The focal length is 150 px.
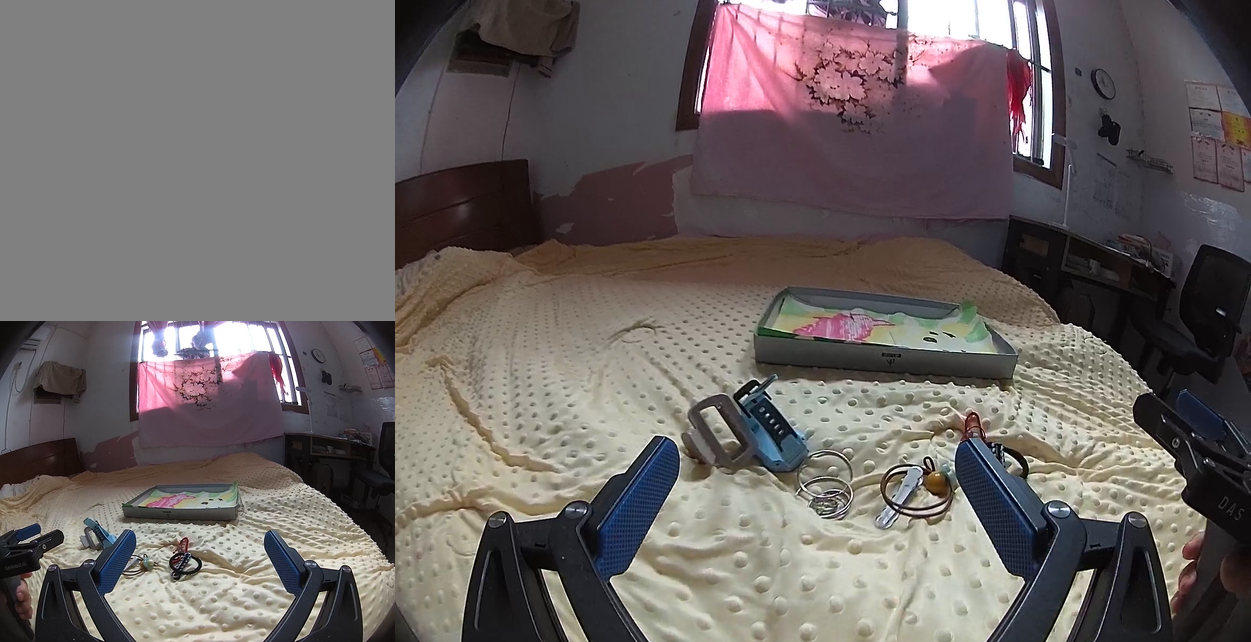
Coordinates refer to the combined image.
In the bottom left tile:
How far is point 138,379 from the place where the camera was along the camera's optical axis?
1.177 meters

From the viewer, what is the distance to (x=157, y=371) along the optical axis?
1146 mm

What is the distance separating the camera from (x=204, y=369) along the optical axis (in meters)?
1.094

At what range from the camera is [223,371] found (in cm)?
107.4

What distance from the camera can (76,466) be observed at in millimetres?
1391

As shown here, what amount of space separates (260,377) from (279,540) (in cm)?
149.5

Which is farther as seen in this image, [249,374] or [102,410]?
[102,410]

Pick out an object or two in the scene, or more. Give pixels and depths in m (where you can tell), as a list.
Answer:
- shallow grey box (180,512): 0.389 m
- striped clip (184,564): 0.240 m
- dark desk (330,449)
- red clasp (183,543): 0.294 m
- wooden headboard (37,461)

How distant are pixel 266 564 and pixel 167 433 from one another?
1.315 meters

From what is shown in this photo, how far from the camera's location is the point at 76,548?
0.255 metres

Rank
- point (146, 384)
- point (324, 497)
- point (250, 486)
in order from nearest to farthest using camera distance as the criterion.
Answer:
point (324, 497) → point (250, 486) → point (146, 384)

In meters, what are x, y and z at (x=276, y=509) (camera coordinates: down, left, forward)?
(0.059, -0.212, 0.373)

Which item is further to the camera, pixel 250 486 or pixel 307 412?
pixel 307 412

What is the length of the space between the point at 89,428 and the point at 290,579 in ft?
6.668

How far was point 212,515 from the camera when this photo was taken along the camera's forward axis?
0.374 metres

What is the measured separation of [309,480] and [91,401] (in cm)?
232.8

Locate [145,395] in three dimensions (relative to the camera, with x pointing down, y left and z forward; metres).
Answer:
(-0.907, 0.527, 1.222)

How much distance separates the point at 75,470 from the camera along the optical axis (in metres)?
1.377
